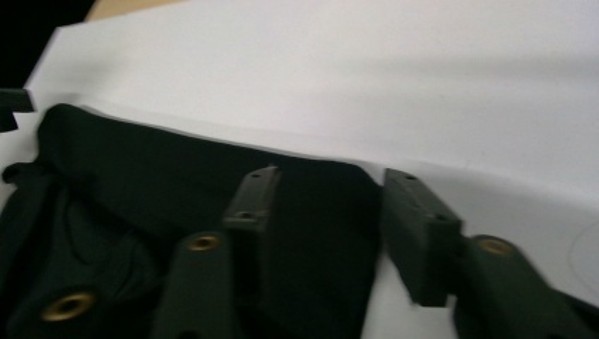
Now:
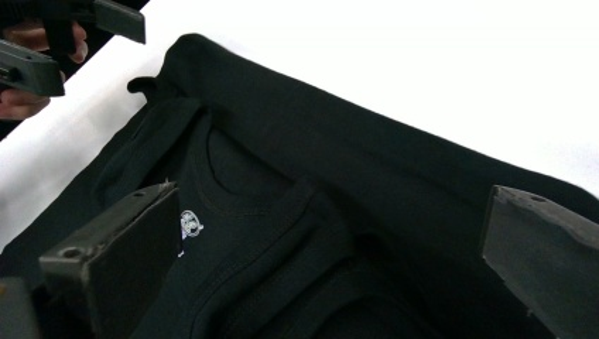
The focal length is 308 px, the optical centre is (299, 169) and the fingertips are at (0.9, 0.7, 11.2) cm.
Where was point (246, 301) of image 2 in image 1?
out of view
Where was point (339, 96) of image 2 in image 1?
[179, 131]
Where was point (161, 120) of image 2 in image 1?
[15, 209]
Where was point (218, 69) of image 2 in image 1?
[82, 135]
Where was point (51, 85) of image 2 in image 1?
out of view
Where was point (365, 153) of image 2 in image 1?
[195, 183]
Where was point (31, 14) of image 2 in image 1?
out of view
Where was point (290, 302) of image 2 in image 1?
out of view
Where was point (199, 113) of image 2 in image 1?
[54, 190]
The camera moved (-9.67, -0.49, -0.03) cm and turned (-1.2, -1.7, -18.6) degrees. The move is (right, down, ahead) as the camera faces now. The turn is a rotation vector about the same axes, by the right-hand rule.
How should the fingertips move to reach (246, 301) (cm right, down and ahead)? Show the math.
In image 1: out of view, so can't triangulate
Depth ≈ 17.0 cm
Right of the camera = (x - centre x) × depth / focal length = (246 - 299) × 17.0 / 308 = -2.9 cm
Down from the camera = (y - centre y) × depth / focal length = (301 - 169) × 17.0 / 308 = 7.3 cm
Offset = (right, down, depth) - fingertips = (-2.9, 7.3, 17.0) - (0.9, 0.7, 11.2) = (-3.8, 6.6, 5.8) cm
Would the fingertips close on that exact spot? no
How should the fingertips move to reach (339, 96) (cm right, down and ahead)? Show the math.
In image 1: (179, 131)
Lens distortion: small
Without the rotation = (179, 131) rotated by (1.2, 1.7, 18.6) degrees = (208, 90)
Shift in x = 208 - 339 = -131 px
Pixels from centre = 208 - 299 = -91 px
Depth = (focal length × move right - pixels from centre × move ahead) / shift = (308 × (-9.67) - (-91) × (-0.03)) / (-131) = (-2978.36 - 2.73) / (-131) = -2981.09 / (-131) = 22.8 cm
Right of the camera = (x - centre x) × depth / focal length = (339 - 299) × 22.8 / 308 = 3.0 cm
Down from the camera = (y - centre y) × depth / focal length = (96 - 169) × 22.8 / 308 = -5.4 cm
Offset = (right, down, depth) - fingertips = (3.0, -5.4, 22.8) - (0.9, 0.7, 11.2) = (2.1, -6.1, 11.6) cm
Would the fingertips close on that exact spot? no
